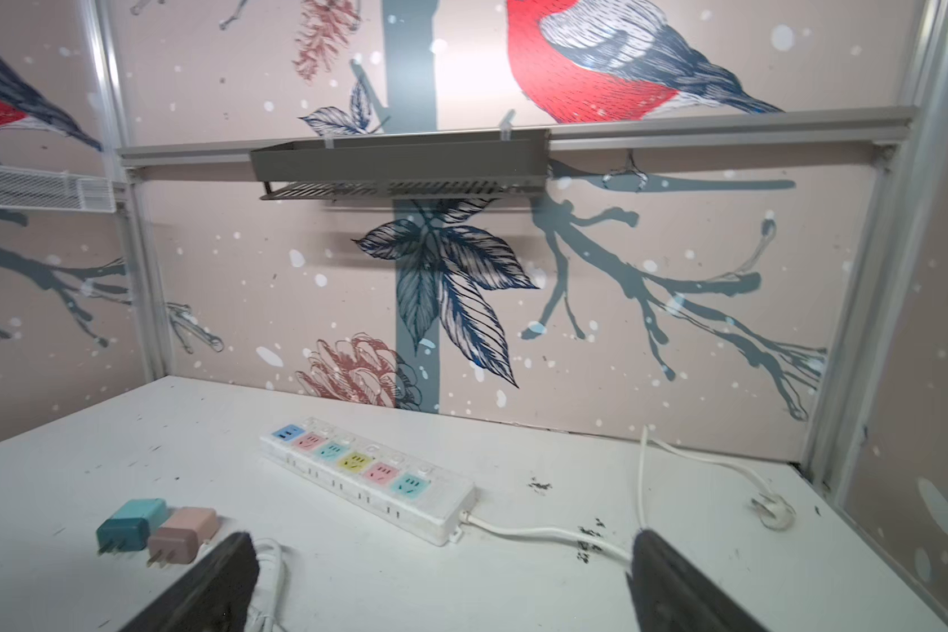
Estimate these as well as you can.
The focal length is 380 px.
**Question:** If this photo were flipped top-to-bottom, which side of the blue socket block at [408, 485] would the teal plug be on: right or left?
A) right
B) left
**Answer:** B)

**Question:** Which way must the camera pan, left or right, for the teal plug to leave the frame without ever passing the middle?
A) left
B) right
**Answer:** B)

